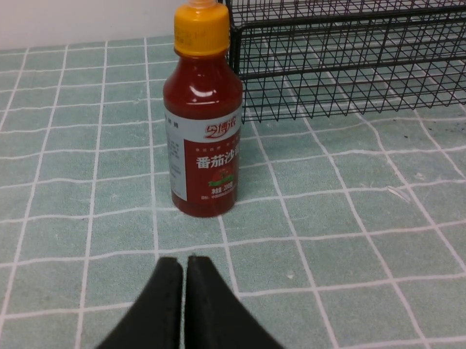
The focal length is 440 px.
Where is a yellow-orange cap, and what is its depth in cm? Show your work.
Location: (201, 21)
Opposite edges: (174, 28), (228, 28)
Span in the image = 228 - 174 = 54 px
Physical span ~ 3.0 cm
Depth = focal length * physical span / span in the image = 440 * 3.0 / 54 = 24.4 cm
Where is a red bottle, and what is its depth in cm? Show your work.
Location: (203, 91)
Opposite edges: (165, 108), (241, 108)
Span in the image = 241 - 165 = 76 px
Physical span ~ 4.6 cm
Depth = focal length * physical span / span in the image = 440 * 4.6 / 76 = 26.6 cm
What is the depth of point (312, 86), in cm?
44.1
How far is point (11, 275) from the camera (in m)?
0.288
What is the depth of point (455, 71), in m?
0.453
